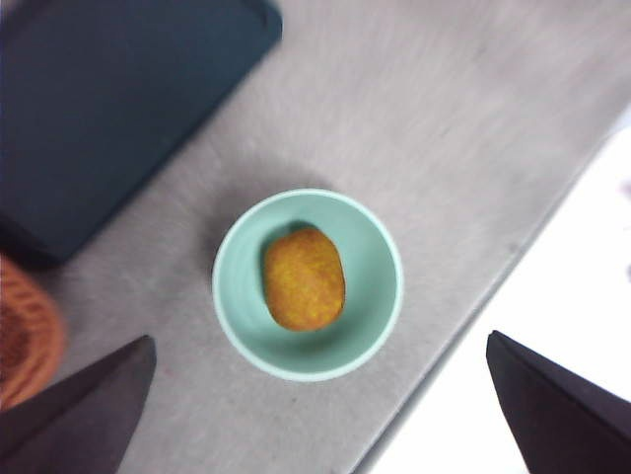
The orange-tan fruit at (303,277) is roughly 6 centimetres across.
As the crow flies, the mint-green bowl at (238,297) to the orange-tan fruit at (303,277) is 5 centimetres.
